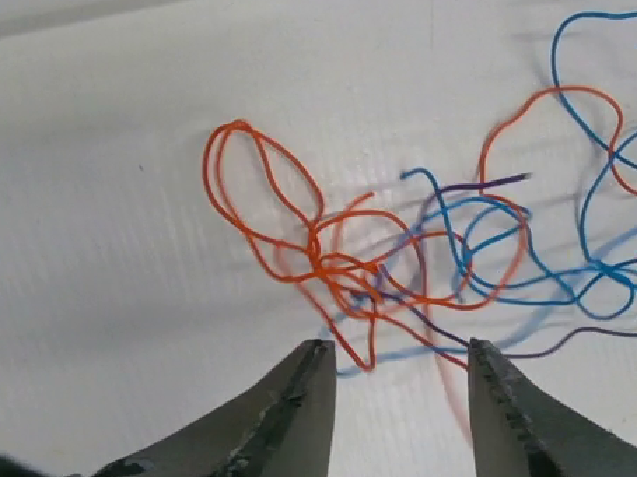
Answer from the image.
- Which is closest to the camera between the spot at pixel x=483, y=182 and the spot at pixel x=7, y=6?
- The spot at pixel x=7, y=6
- Find the depth of the spot at pixel x=21, y=424. Round it.
- 0.22m
- Tell me how far into the scene the spot at pixel x=247, y=326 sits, measured from the camera. Round it.
- 0.24m
- Estimate the real-world distance between the spot at pixel x=335, y=316 and the spot at pixel x=247, y=326. Round it.
- 0.03m
- From the camera's point of view, is the spot at pixel x=545, y=231 more than 0.1m away?
- Yes
- Find the distance between the spot at pixel x=335, y=316 and the camera. Round it.
- 0.24m
- the camera and the spot at pixel x=275, y=336 less than 0.4m apart?
- Yes
